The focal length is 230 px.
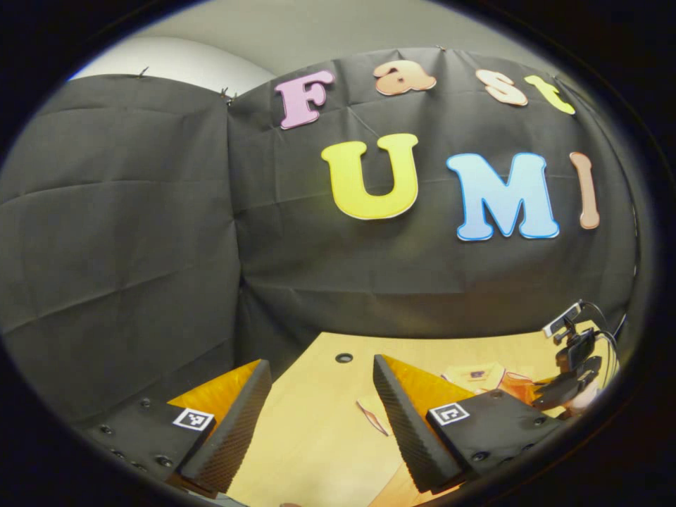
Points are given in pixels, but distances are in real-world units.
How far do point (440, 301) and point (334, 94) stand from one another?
3.289 ft

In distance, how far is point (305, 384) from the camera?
55.2 centimetres

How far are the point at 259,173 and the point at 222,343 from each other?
884 mm

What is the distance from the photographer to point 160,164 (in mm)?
583

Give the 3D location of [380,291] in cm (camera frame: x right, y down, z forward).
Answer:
(14.8, 14.6, 75.6)

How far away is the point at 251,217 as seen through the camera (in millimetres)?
897

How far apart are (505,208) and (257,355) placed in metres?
1.27

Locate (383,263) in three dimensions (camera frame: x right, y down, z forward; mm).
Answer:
(153, 36, 745)

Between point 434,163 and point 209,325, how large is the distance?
3.674 ft

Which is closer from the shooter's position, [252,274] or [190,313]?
[190,313]

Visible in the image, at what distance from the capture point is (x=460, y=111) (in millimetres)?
546

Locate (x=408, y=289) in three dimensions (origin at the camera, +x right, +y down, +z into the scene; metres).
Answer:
(0.239, 0.133, 0.722)

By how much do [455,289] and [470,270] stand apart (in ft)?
0.29

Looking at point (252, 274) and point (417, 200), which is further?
point (252, 274)

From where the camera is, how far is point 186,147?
678 mm

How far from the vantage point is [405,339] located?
748 millimetres

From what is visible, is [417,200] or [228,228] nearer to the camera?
[417,200]

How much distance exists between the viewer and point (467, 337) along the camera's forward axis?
0.67m

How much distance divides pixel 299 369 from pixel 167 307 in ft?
1.78

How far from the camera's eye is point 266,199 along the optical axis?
867 millimetres

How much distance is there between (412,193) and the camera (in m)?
0.68
